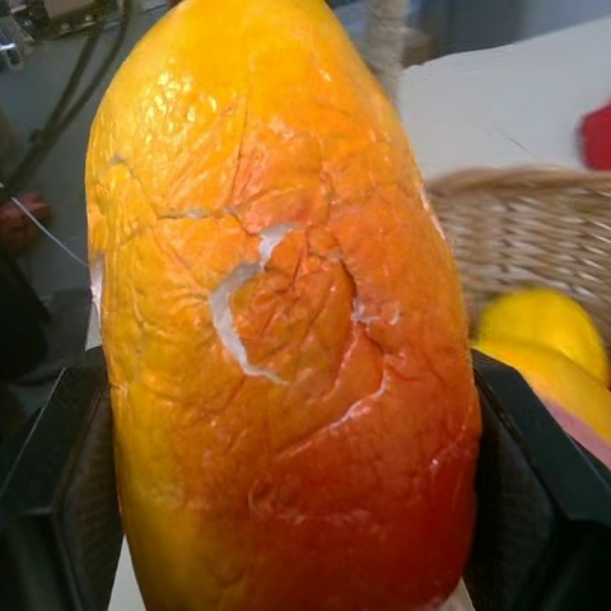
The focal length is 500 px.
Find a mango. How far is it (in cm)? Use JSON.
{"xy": [279, 331], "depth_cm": 5.8}
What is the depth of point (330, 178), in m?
0.060
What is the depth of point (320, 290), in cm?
5.8
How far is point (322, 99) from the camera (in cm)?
6.3
